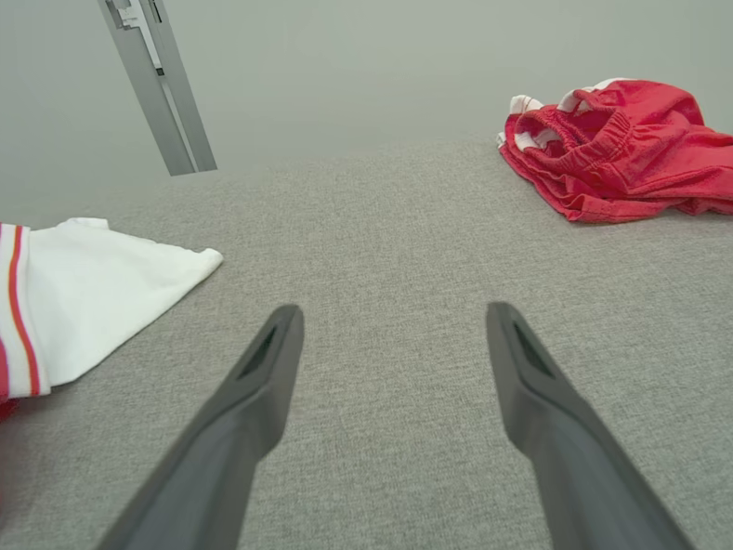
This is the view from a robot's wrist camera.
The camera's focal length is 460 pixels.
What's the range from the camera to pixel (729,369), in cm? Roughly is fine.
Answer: About 20 cm
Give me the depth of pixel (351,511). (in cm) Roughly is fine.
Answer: About 17 cm
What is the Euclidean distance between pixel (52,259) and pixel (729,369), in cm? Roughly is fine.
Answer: About 37 cm
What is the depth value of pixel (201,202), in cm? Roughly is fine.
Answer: About 37 cm
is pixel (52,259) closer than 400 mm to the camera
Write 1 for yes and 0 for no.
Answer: 1
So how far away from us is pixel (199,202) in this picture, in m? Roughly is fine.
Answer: About 0.37 m
